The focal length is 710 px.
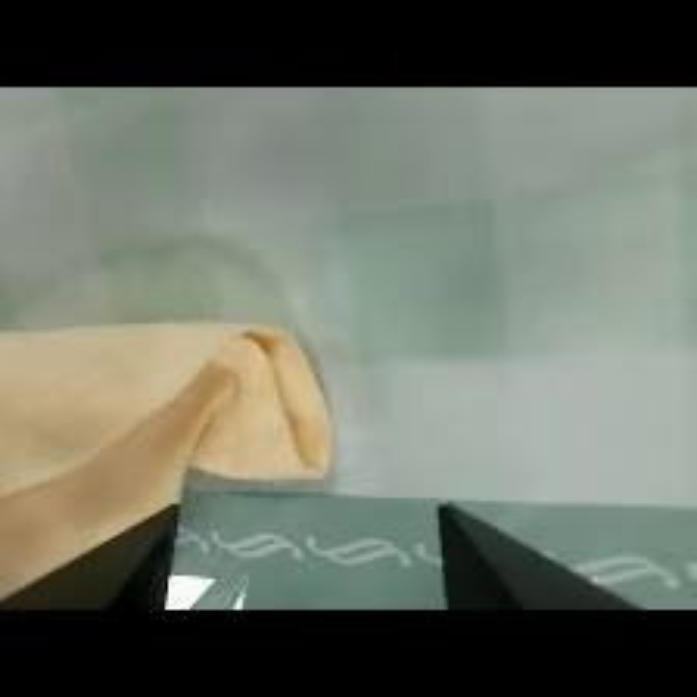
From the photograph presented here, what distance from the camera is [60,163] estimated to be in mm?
218

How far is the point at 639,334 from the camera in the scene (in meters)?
0.17

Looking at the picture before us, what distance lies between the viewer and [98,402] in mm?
232

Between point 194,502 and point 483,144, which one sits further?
point 194,502

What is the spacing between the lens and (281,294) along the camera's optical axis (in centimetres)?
20.5

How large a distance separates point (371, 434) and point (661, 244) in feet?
0.29

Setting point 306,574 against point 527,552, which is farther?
point 306,574

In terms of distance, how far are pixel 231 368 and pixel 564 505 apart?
0.10 m

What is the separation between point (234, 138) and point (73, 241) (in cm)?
6.7

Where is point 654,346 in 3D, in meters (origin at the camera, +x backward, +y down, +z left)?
(-0.173, -0.010, -0.085)

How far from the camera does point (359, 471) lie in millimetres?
216

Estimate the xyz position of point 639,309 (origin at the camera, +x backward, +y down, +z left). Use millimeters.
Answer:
(-171, -19, -81)

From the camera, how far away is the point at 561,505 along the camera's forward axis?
0.640 feet

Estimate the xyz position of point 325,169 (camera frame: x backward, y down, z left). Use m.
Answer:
(-0.188, -0.057, -0.006)

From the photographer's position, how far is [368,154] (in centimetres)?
18.2

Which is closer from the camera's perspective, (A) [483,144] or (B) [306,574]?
(A) [483,144]

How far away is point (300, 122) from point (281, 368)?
68 millimetres

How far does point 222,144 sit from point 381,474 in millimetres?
105

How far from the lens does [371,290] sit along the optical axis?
194 millimetres

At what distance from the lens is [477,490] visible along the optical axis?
0.20 m

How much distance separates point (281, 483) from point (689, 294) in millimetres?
127
